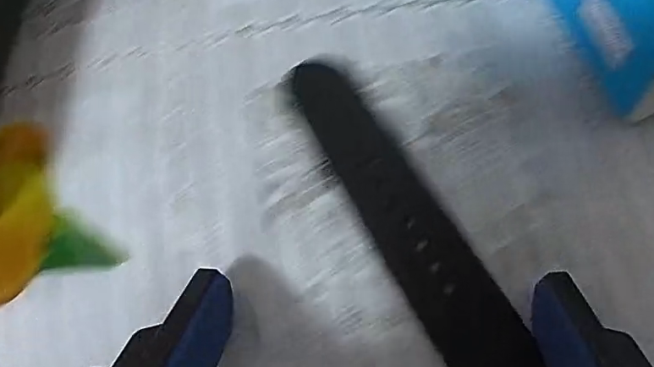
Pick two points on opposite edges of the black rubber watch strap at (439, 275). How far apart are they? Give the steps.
True size ≈ 2.0 cm
Edge pixels: (405, 296), (476, 254)
Size in pixels = √((476 − 405)² + (296 − 254)²) = 82 px
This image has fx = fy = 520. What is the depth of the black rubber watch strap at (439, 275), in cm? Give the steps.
Depth = focal length × true size / size in pixels = 520 × 2.0 / 82 = 12.7 cm
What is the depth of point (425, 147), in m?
0.140
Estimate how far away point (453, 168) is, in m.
0.137
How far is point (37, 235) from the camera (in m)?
0.124
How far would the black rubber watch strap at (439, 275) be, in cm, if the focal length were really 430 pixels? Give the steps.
Depth = focal length × true size / size in pixels = 430 × 2.0 / 82 = 10.5 cm
